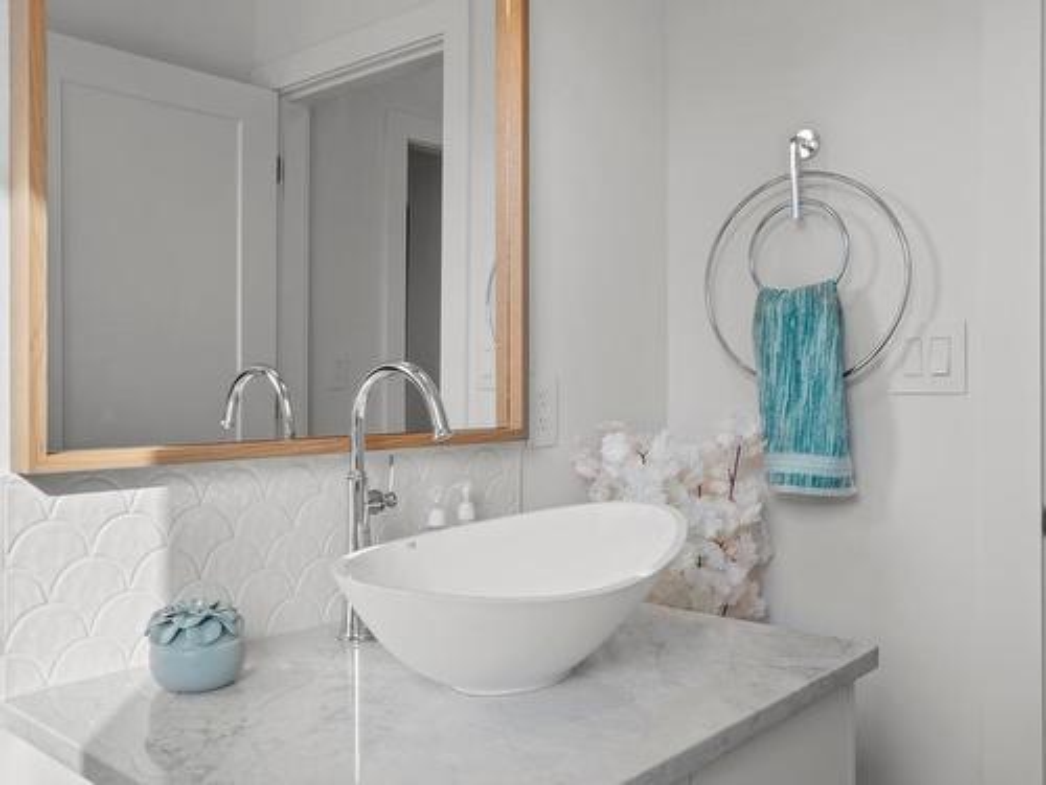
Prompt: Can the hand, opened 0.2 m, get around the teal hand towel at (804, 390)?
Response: Yep.

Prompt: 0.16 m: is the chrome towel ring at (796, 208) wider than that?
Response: Yep.

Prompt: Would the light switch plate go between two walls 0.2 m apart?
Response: Yep.

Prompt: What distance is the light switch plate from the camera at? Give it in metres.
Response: ~2.29 m.

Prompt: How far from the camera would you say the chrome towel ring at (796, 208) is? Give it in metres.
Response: ~2.41 m.

